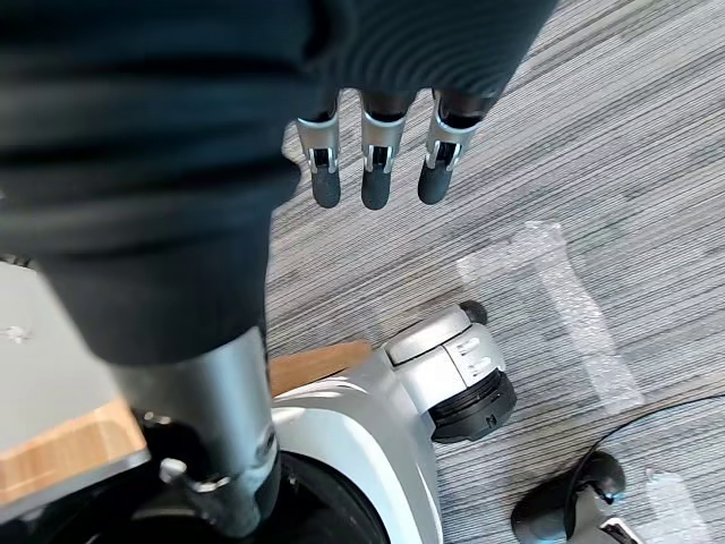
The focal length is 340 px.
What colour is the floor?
The floor is streaked grey.
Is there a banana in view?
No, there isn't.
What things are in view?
A robot hand with dark-tipped fingers, a white and grey base with a caster wheel, wood-toned pieces, pale tape marks, a black cable and another black wheel on a grey streaked floor.
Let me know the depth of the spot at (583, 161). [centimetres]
56.3cm
